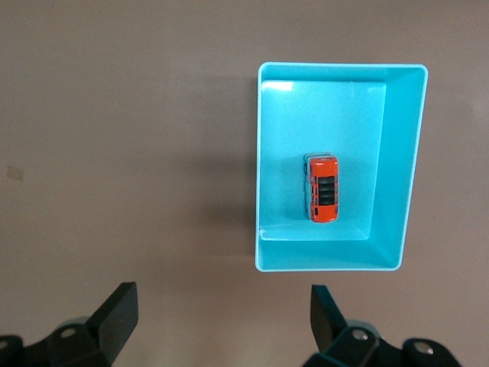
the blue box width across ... 254mm.
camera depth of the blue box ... 523mm.
